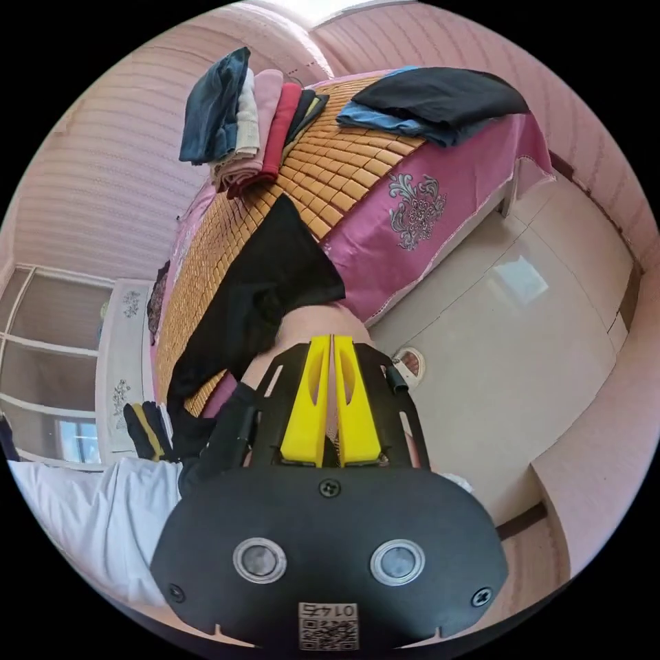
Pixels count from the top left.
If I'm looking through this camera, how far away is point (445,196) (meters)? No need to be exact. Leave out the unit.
0.25
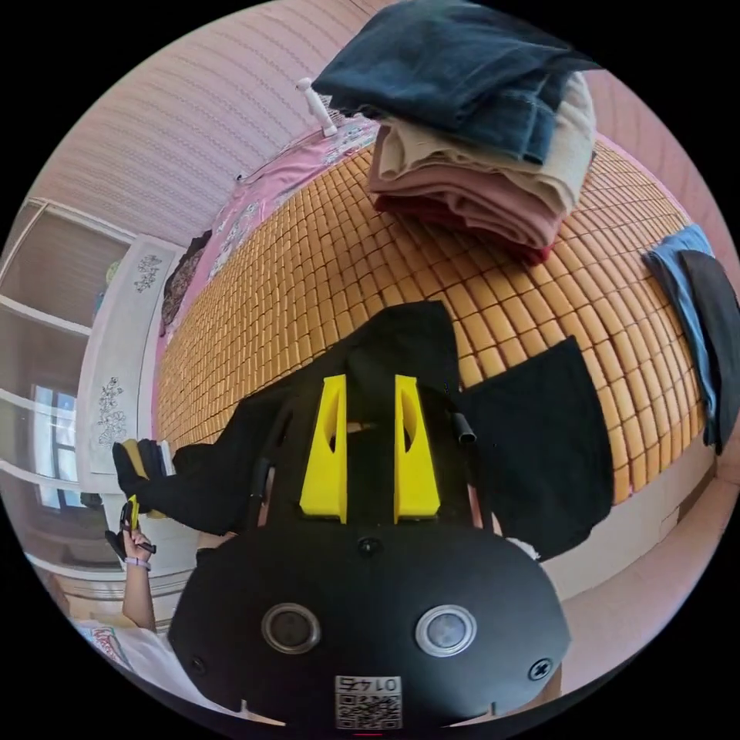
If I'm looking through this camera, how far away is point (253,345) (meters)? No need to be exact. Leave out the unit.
0.42
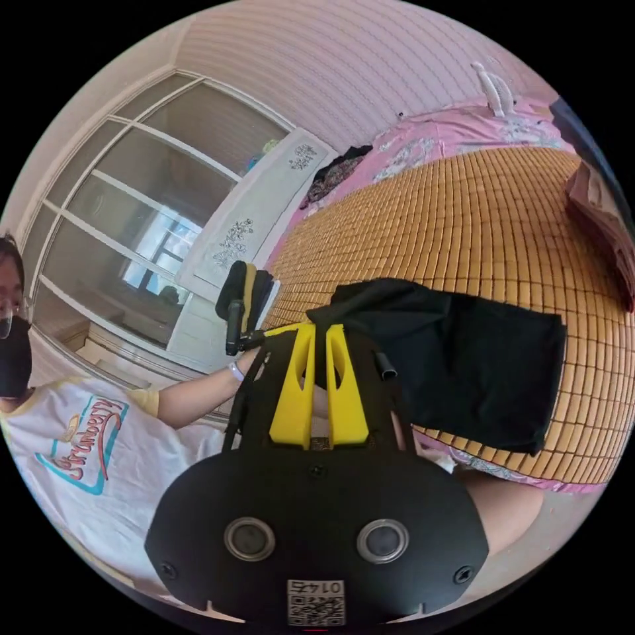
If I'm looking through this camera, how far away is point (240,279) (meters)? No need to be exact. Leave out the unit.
0.80
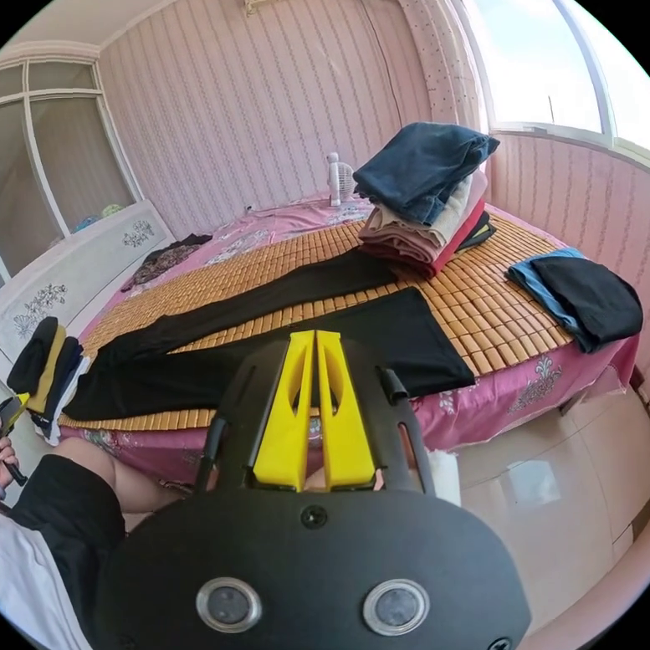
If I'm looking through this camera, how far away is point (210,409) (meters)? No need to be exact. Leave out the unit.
0.38
